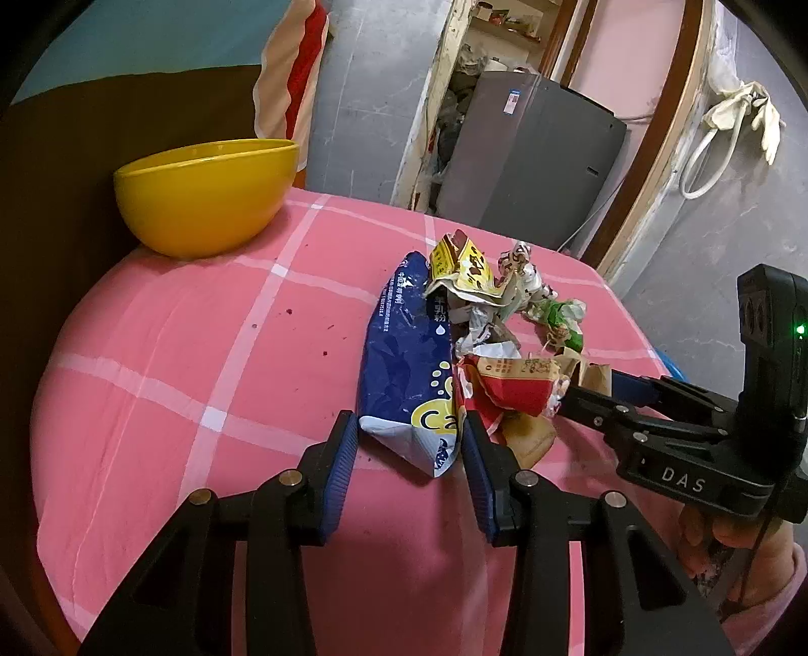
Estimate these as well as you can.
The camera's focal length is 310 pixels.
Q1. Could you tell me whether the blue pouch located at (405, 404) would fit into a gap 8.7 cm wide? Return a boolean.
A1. True

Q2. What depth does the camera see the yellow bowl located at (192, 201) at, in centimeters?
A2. 12.2 cm

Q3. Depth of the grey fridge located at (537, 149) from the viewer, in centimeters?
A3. 86.9 cm

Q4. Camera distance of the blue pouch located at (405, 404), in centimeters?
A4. 12.5 cm

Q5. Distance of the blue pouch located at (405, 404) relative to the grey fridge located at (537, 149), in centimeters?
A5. 112.2 cm

